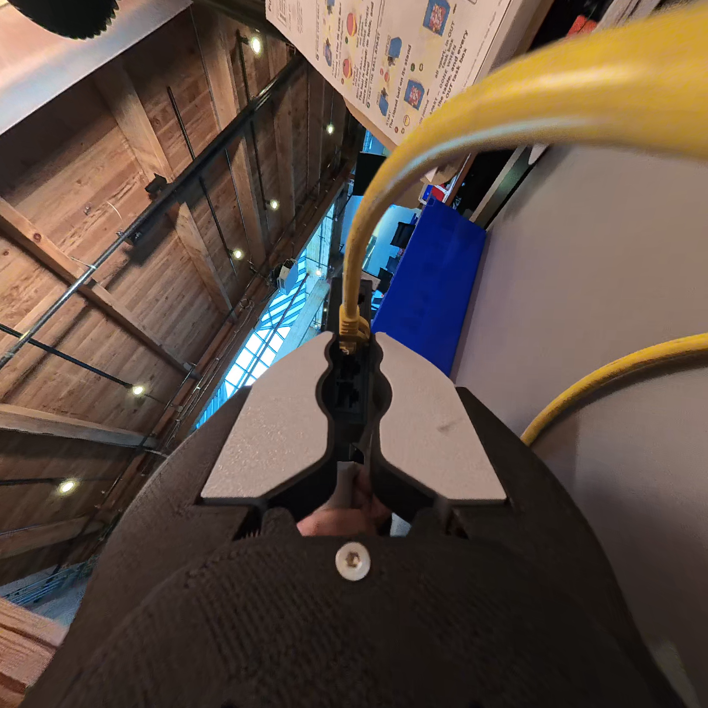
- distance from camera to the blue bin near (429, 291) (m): 0.37
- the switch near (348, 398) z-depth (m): 0.15
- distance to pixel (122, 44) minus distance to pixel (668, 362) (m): 1.25
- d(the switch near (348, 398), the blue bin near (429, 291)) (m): 0.26
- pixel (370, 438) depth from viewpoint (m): 0.20
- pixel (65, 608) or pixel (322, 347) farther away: pixel (65, 608)
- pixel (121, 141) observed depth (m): 2.63
